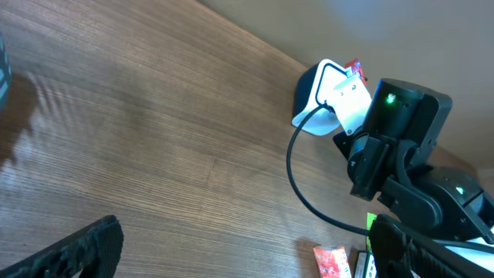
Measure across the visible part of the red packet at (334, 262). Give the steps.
Actual size ≈ 5.1 cm
Edge pixels: (316, 262), (347, 262)
Size in the image = 347 - 316 = 31 px
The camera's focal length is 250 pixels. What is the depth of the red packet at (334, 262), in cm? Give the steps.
Depth = focal length · actual size / size in the image = 250 · 5.1 / 31 = 41.1 cm
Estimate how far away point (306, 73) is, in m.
0.498
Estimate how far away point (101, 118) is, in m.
0.331
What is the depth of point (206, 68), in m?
0.436
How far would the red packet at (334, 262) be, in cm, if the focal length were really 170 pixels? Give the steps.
Depth = focal length · actual size / size in the image = 170 · 5.1 / 31 = 28.0 cm
